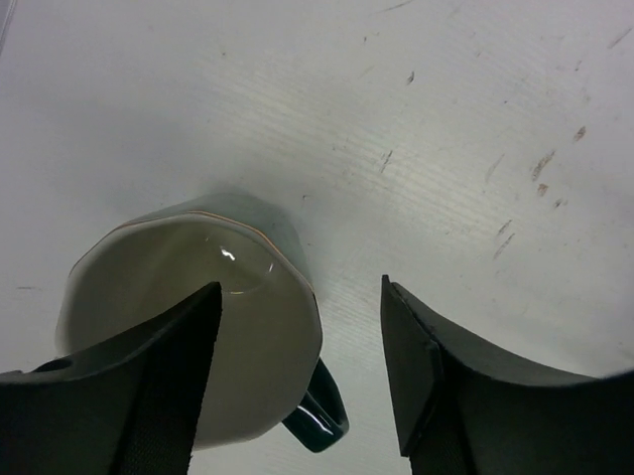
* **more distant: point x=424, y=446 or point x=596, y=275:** point x=596, y=275
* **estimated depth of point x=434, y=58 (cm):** 21.7
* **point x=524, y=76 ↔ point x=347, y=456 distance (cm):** 26.6
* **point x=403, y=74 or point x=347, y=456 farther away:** point x=347, y=456
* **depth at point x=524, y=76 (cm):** 22.0
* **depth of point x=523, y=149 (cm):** 22.9
